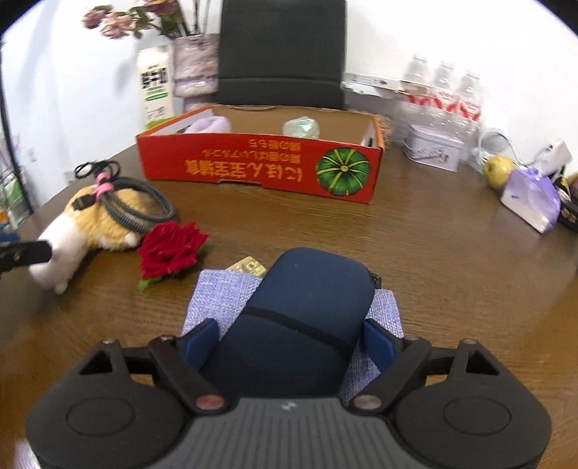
Question: The lilac cloth at 220,296 is how far from the camera?
a) 173 mm b) 97 mm c) 310 mm
Answer: a

Question: quick check: the navy pouch at 307,318 or pixel 107,378 closer to cam?
a) the navy pouch at 307,318 b) pixel 107,378
Answer: b

Question: How far away does the red box at 260,166 sit from the point where this was shot?
a) 297 mm b) 147 mm
Answer: a

Question: pixel 451,254 or pixel 260,73 nearer to camera
a) pixel 260,73 b) pixel 451,254
Answer: b

